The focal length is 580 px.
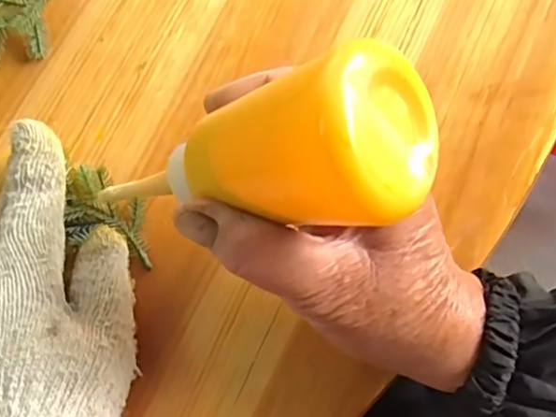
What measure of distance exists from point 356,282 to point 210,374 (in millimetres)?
121

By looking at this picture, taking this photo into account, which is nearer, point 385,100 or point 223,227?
point 385,100

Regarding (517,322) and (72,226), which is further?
(72,226)

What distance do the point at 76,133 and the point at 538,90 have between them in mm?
262

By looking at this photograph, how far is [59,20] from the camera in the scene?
34.8 centimetres

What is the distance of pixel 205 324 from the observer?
30.2 cm

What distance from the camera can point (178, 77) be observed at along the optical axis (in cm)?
33.8

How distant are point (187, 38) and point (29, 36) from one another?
0.09 metres

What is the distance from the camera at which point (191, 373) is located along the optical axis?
0.30 meters

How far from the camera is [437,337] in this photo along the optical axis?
0.22 meters

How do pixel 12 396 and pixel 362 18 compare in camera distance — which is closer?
pixel 12 396

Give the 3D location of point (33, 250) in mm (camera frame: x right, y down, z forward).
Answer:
(-111, 19, 264)

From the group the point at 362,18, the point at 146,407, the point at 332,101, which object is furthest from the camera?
the point at 362,18

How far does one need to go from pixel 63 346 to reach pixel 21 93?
168 mm

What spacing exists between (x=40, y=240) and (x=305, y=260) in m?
0.14

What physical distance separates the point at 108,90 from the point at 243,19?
0.09 m

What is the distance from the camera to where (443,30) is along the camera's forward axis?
342 mm

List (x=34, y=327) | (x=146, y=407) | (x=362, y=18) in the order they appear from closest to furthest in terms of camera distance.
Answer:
(x=34, y=327)
(x=146, y=407)
(x=362, y=18)

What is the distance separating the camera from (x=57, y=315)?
0.26 m

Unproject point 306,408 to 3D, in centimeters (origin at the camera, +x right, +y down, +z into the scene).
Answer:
(1.4, 9.9, 29.0)

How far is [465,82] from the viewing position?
1.091 feet

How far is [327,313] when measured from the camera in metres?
0.21

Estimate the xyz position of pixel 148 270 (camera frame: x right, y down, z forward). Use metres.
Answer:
(-0.069, 0.033, 0.308)
